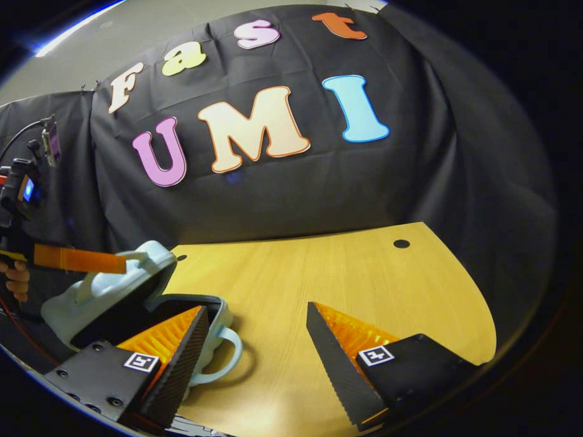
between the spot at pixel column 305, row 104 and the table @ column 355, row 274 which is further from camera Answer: the spot at pixel column 305, row 104
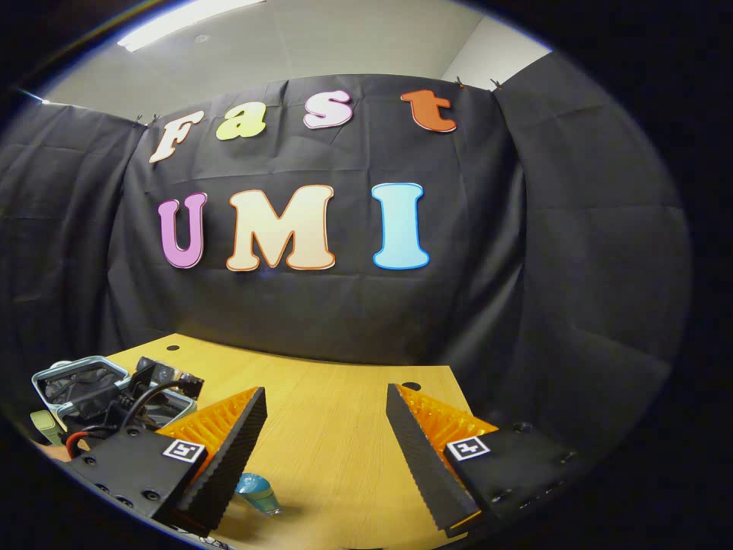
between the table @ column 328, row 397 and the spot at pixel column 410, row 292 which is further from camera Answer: the spot at pixel column 410, row 292
